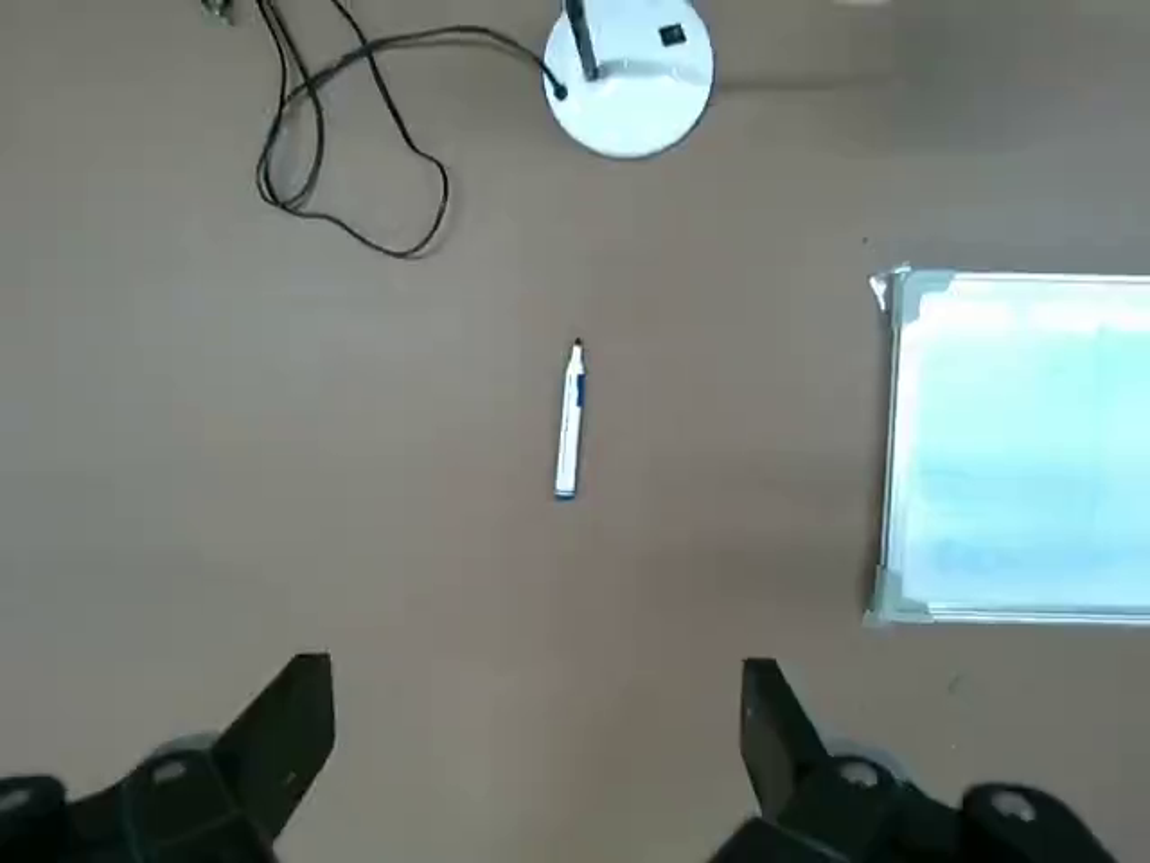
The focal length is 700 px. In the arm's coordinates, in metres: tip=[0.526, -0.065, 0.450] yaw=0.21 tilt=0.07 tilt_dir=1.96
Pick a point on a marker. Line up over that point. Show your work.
Marker: pixel (570, 419)
Spot straight below the gripper: (583, 468)
Gap right in the image ≈ -0.011 m
Gap up in the image ≈ 0.042 m
Image right, in the arm's axes = (cos(yaw), sin(yaw)) = (cos(0.21), sin(0.21)) = (0.978, 0.208)
Image up, in the arm's axes = (-sin(yaw), cos(yaw)) = (-0.208, 0.978)
Move = gap right × image right + gap up × image up = -0.011 × (0.978, 0.208) + 0.042 × (-0.208, 0.978) = (-0.019, 0.039) m
Goal = tip + move = (0.526, -0.065) + (-0.019, 0.039) = (0.507, -0.026) m
Distance to move = √((-0.019)² + 0.039²) = 0.043 m
Lined up before the move (within 0.02 m)? 0.043 ≥ 0.02, so no
